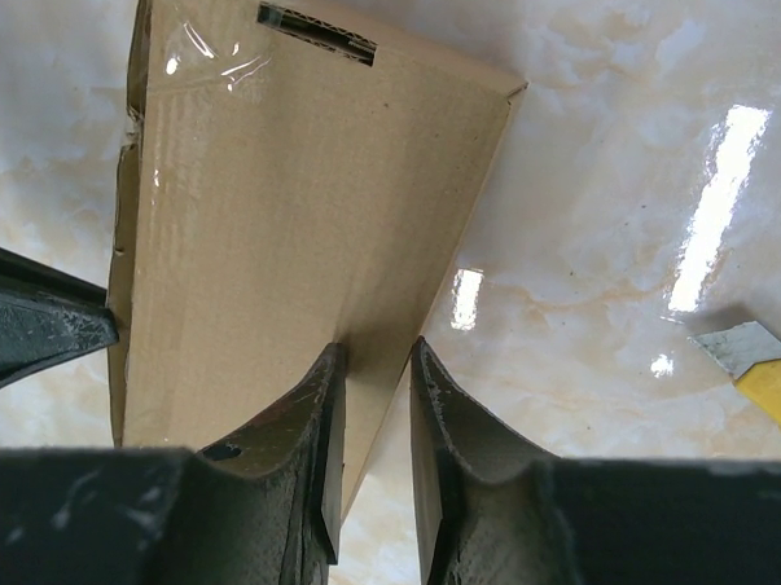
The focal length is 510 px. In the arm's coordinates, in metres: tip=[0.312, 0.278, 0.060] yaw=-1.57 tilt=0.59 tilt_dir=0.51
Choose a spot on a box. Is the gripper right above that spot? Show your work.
Box: at (315, 144)
Spot straight below the gripper: (382, 353)
Error right in the image ≈ -0.015 m
Error up in the image ≈ 0.060 m
Image right, in the arm's axes = (cos(yaw), sin(yaw)) = (cos(-1.57), sin(-1.57)) = (0.001, -1.000)
Image up, in the arm's axes = (-sin(yaw), cos(yaw)) = (1.000, 0.001)
Move = error right × image right + error up × image up = -0.015 × (0.001, -1.000) + 0.060 × (1.000, 0.001) = (0.060, 0.015) m
New position = tip + move = (0.312, 0.278) + (0.060, 0.015) = (0.372, 0.293) m
Length of the move = √(0.060² + 0.015²) = 0.062 m
Lined up (within 0.02 m)? 0.062 ≥ 0.02, so no
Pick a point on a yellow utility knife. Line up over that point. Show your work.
Yellow utility knife: at (771, 374)
Spot straight below the gripper: (382, 353)
Error right in the image ≈ 0.113 m
Error up in the image ≈ -0.008 m
Image right, in the arm's axes = (cos(yaw), sin(yaw)) = (cos(-1.57), sin(-1.57)) = (0.001, -1.000)
Image up, in the arm's axes = (-sin(yaw), cos(yaw)) = (1.000, 0.001)
Move = error right × image right + error up × image up = 0.113 × (0.001, -1.000) + (-0.008) × (1.000, 0.001) = (-0.008, -0.113) m
New position = tip + move = (0.312, 0.278) + (-0.008, -0.113) = (0.304, 0.165) m
Length of the move = √((-0.008)² + (-0.113)²) = 0.113 m
Already lined up (within 0.02 m)? 0.113 ≥ 0.02, so no
